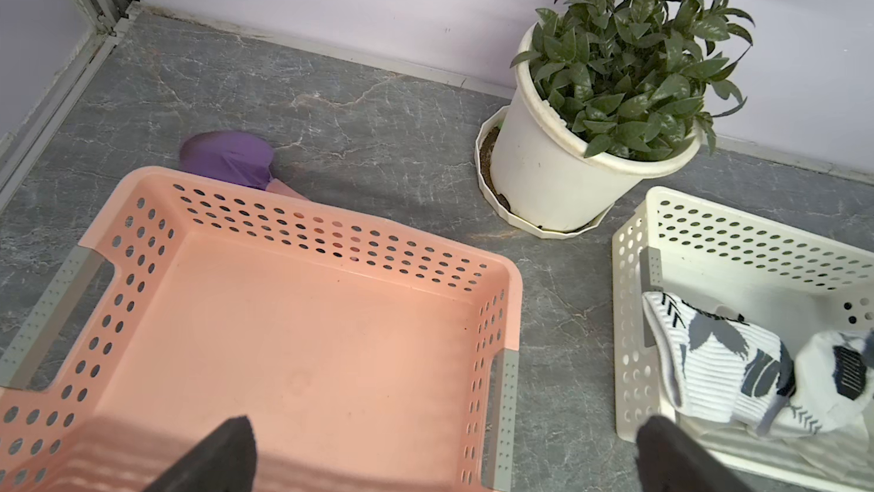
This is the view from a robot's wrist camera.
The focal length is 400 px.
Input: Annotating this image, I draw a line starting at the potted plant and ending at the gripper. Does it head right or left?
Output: left
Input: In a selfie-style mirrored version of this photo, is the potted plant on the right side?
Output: no
